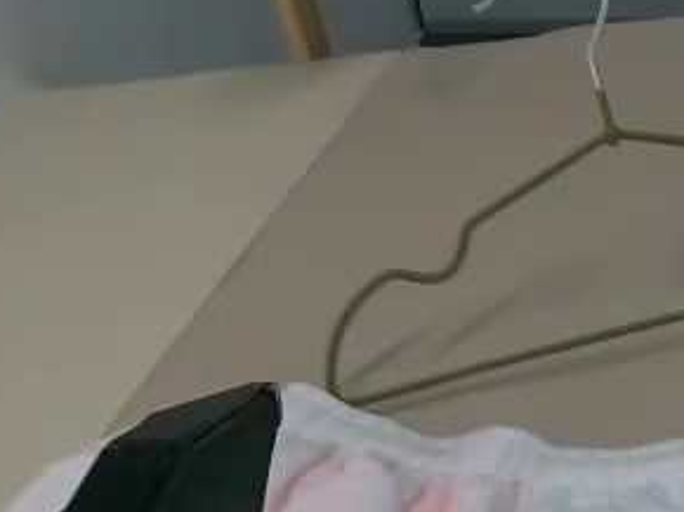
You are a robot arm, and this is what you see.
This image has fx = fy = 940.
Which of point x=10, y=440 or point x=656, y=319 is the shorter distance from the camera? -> Point x=656, y=319
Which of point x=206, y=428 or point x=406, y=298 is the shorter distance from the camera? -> Point x=206, y=428
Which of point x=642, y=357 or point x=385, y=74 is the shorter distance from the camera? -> Point x=642, y=357
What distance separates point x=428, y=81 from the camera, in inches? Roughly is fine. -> 28 inches
